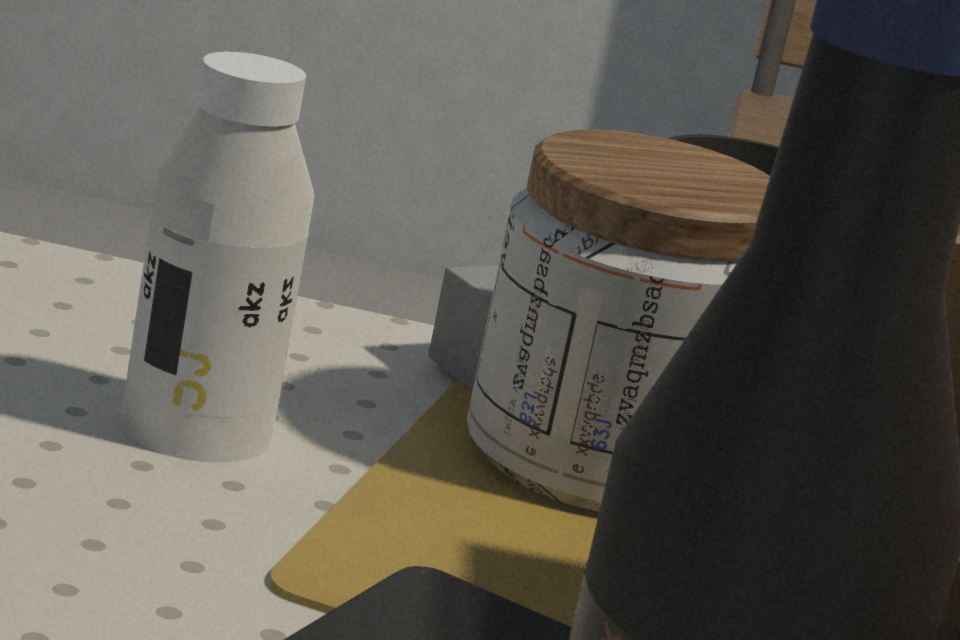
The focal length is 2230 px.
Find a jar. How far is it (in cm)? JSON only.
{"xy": [600, 296], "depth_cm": 65.2}
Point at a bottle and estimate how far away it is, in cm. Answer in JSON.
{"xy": [222, 267], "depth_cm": 64.3}
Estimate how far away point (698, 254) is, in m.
0.650
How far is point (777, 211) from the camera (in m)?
0.350
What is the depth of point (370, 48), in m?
3.219
